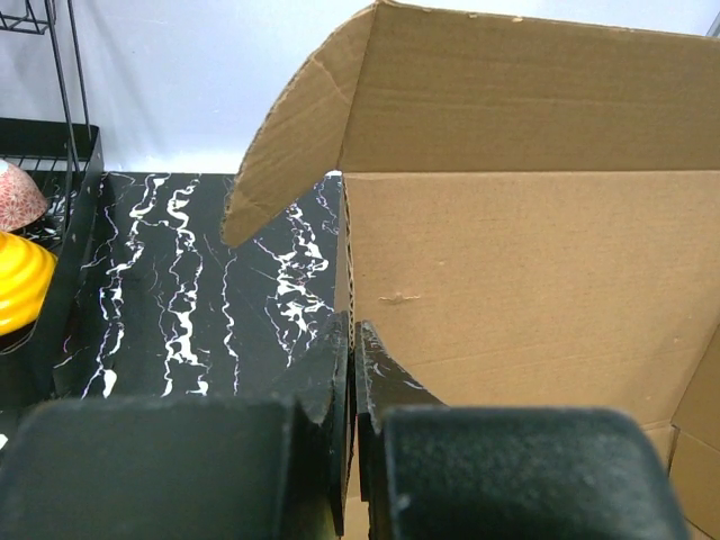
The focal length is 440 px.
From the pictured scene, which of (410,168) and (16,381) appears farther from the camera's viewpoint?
(16,381)

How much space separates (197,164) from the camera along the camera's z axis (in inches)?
23.81

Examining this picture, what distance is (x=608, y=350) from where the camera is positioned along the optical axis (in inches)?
9.29

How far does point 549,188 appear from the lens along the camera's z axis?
6.99 inches

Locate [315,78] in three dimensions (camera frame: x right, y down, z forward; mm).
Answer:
(-12, -50, 112)

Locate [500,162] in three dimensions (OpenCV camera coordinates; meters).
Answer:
(0.052, -0.042, 0.164)

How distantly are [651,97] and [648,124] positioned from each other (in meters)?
0.015

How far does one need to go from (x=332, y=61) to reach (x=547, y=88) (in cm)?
7.2

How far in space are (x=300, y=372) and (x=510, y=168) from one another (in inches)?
4.75

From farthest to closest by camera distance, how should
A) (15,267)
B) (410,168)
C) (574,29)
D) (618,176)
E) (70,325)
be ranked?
(70,325), (15,267), (618,176), (410,168), (574,29)

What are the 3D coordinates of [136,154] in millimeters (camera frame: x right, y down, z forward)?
(-301, -160, 581)

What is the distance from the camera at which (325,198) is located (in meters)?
0.582

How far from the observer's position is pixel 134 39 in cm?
49.9

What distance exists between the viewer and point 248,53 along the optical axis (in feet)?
1.757

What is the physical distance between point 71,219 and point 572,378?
40.3 centimetres

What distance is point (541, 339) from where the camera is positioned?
0.710 ft

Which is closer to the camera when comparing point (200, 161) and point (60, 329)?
point (60, 329)

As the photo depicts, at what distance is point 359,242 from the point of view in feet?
0.539

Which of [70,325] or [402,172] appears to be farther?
[70,325]

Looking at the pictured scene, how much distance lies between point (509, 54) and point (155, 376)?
12.90 inches

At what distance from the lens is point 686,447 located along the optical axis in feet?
0.925

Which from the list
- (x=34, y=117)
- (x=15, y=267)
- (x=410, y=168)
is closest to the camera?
(x=410, y=168)

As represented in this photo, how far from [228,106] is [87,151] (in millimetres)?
185
